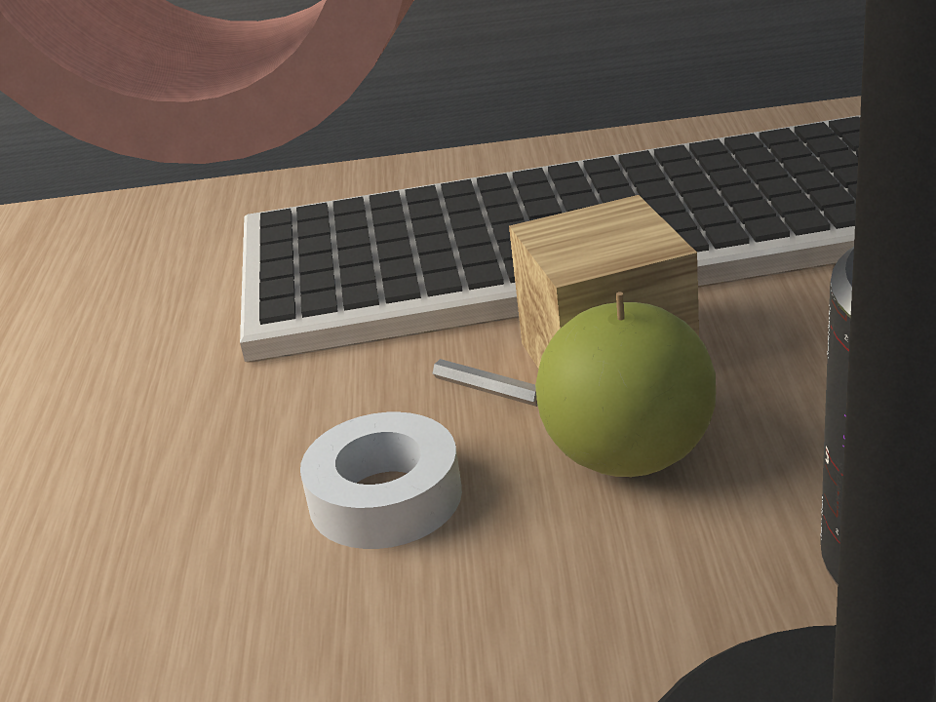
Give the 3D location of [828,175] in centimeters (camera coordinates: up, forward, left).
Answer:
(8.6, 64.0, -17.6)

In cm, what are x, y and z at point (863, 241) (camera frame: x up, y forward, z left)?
(2.1, 25.1, -7.6)

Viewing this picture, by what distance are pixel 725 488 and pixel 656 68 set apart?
43.3cm

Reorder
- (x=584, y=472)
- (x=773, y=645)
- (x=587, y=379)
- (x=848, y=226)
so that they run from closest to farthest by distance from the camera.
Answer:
(x=773, y=645)
(x=587, y=379)
(x=584, y=472)
(x=848, y=226)

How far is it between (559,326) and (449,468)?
7.4 centimetres

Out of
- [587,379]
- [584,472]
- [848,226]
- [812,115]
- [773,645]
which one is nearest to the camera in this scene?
[773,645]

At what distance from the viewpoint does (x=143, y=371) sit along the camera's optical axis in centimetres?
59.1

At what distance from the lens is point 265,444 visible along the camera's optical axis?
532 mm

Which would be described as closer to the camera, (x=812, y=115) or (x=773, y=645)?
(x=773, y=645)

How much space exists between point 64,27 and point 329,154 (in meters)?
0.594

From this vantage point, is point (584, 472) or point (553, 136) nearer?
point (584, 472)

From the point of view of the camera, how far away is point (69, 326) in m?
0.635

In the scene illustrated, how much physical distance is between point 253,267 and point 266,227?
3.9cm

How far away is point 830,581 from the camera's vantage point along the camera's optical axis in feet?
1.406

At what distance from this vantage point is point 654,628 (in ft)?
1.378

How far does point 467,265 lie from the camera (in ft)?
1.988

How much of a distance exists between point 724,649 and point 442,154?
417 mm

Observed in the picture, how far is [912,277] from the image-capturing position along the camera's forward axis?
0.806 ft

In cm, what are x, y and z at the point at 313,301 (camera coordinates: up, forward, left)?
(2.2, 59.2, 7.0)

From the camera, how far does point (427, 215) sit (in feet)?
2.143

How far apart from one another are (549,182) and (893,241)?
1.441ft

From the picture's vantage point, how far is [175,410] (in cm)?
56.0
